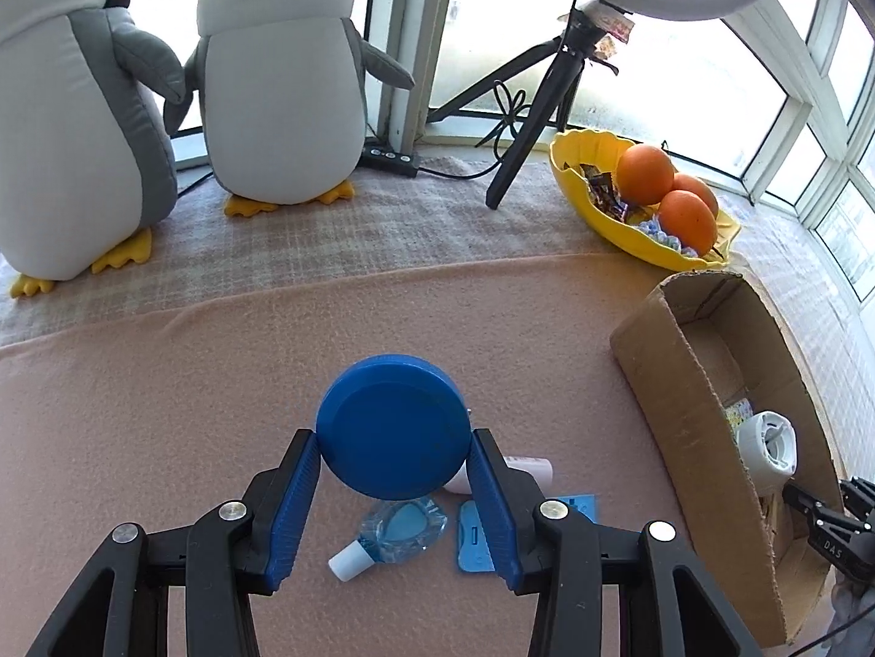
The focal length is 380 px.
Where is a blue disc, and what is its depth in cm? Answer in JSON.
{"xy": [392, 424], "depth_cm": 11.0}
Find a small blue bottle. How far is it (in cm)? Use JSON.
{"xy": [399, 529], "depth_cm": 14.9}
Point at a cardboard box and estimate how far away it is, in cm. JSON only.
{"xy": [702, 343], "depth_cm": 24.6}
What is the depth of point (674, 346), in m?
0.169
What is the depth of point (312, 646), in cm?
12.5
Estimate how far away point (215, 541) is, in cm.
6.4
